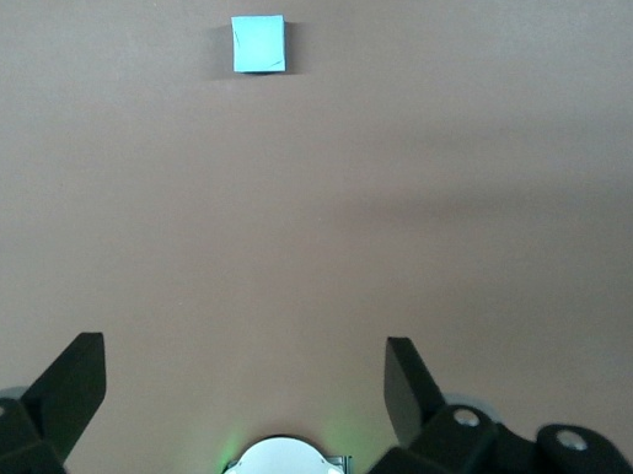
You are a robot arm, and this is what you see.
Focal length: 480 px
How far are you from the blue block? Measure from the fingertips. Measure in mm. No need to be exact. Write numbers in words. Four hundred forty-six millimetres.
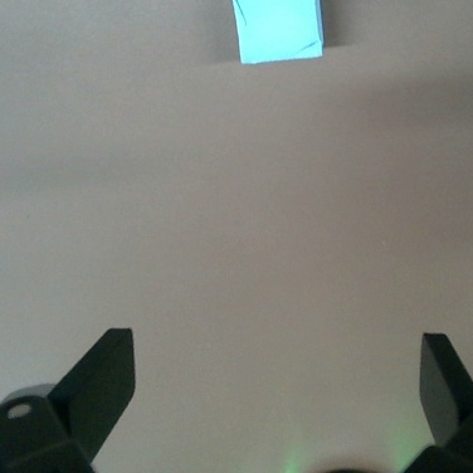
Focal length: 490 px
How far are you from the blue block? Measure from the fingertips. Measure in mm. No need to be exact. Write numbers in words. Two hundred forty-seven millimetres.
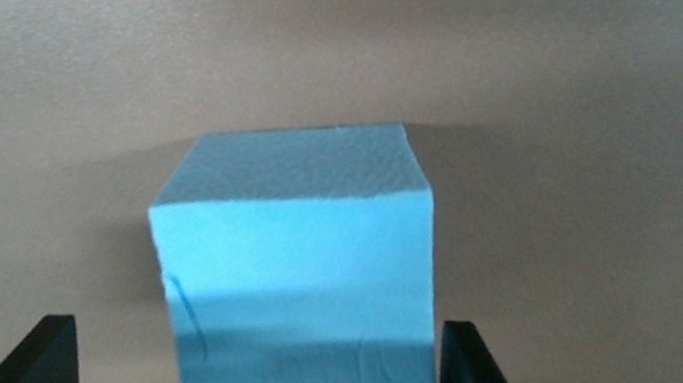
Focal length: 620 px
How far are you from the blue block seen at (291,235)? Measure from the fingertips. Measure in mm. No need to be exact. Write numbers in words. Fifty-eight millimetres.
